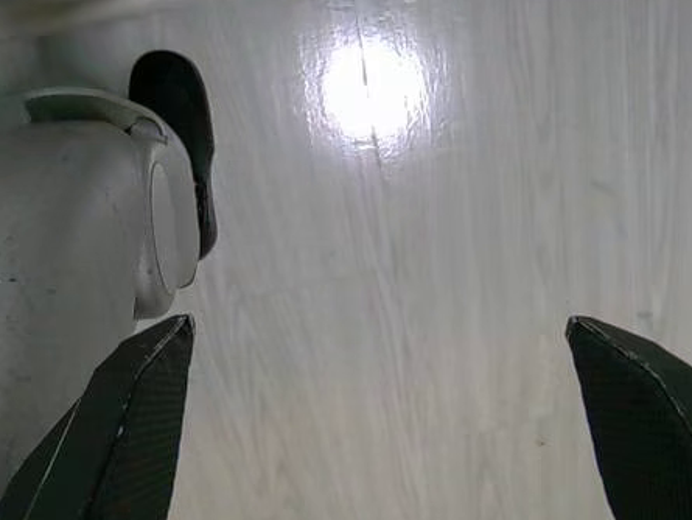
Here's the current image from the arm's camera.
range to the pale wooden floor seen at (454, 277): 65.7 cm
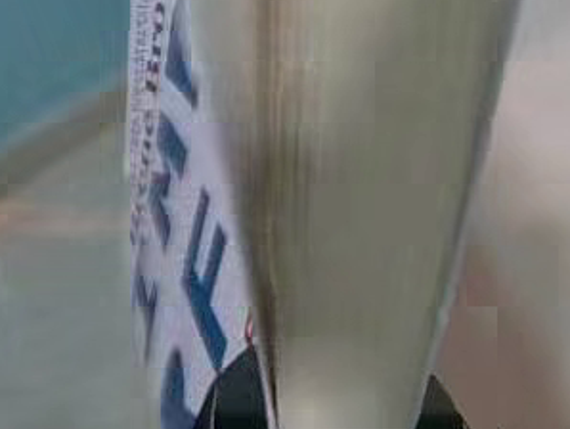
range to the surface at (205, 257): 14.0 cm
